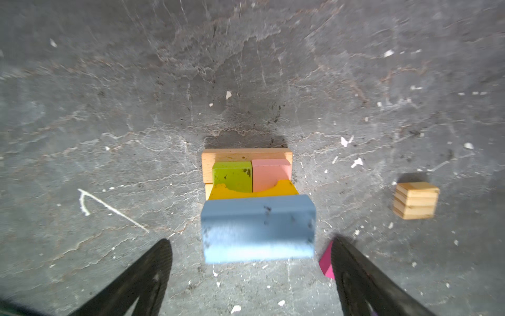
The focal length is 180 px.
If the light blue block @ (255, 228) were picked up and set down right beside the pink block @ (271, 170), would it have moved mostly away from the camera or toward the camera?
Away from the camera
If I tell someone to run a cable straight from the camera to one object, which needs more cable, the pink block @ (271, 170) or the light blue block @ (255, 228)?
The pink block
